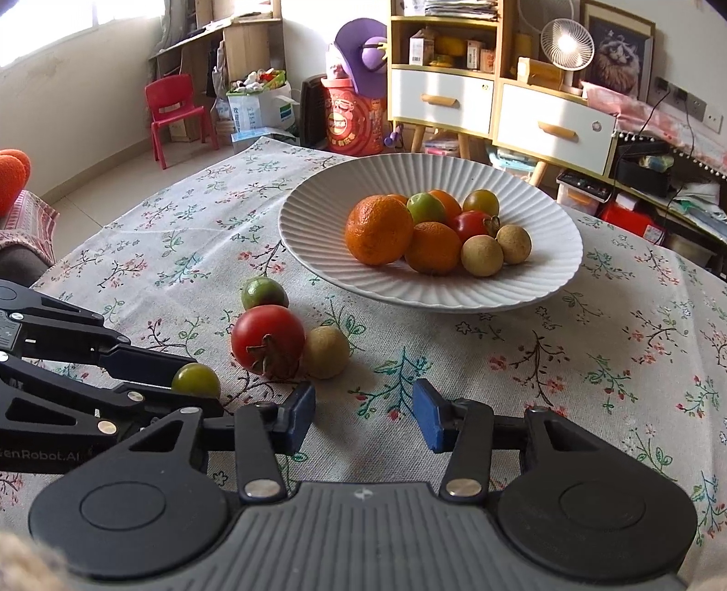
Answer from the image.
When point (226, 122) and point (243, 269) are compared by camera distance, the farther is point (226, 122).
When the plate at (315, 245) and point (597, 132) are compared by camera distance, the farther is point (597, 132).
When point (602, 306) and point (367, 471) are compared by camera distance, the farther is point (602, 306).
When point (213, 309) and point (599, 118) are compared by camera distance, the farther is point (599, 118).
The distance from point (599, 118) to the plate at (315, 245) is 0.974 m.
